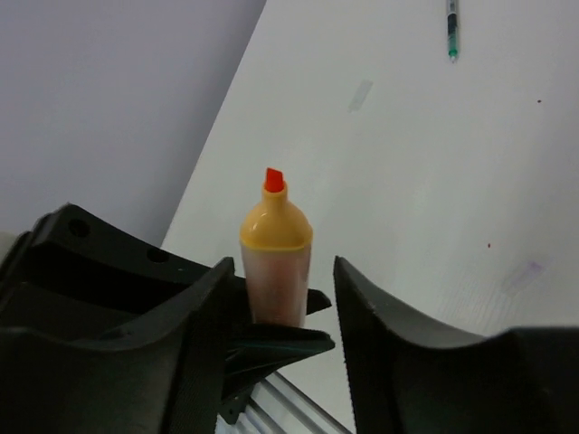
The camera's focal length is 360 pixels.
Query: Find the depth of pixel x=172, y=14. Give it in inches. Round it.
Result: 26 in
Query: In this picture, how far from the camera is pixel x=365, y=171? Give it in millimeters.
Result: 414 mm
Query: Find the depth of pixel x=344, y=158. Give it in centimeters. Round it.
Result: 44 cm
